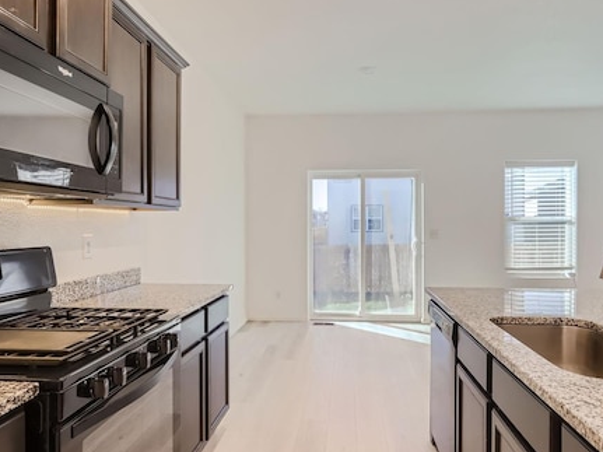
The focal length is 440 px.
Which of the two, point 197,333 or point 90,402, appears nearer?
point 90,402

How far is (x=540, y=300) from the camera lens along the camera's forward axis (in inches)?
90.2

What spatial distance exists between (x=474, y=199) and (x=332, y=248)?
77.5 inches

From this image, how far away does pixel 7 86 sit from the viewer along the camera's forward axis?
1235mm

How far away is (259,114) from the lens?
19.1 feet

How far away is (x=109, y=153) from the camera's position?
5.65 feet

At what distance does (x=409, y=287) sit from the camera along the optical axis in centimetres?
588

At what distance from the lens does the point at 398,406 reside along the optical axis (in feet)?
10.4

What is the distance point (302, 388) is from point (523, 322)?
2.12 m

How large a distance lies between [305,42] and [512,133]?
3.43 metres

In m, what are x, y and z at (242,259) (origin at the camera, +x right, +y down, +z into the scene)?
(-0.77, 0.44, 5.80)

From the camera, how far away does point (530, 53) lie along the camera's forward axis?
3736mm

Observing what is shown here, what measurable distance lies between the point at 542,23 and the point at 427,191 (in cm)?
277

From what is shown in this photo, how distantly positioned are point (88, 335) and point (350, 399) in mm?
2368

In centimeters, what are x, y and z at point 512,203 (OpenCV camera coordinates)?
(275, -29, 568)

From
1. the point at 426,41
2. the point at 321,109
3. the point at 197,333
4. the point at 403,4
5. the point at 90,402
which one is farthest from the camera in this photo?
the point at 321,109

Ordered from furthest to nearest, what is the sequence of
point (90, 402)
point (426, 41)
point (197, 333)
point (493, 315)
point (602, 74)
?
point (602, 74) > point (426, 41) > point (197, 333) > point (493, 315) > point (90, 402)

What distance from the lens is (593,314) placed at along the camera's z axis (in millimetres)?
1907

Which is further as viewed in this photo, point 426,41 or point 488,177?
point 488,177

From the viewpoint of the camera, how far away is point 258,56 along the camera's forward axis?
3.84 metres

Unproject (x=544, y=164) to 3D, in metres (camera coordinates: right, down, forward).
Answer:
(3.14, -0.79, 5.62)

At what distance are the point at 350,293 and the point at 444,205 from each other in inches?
67.1
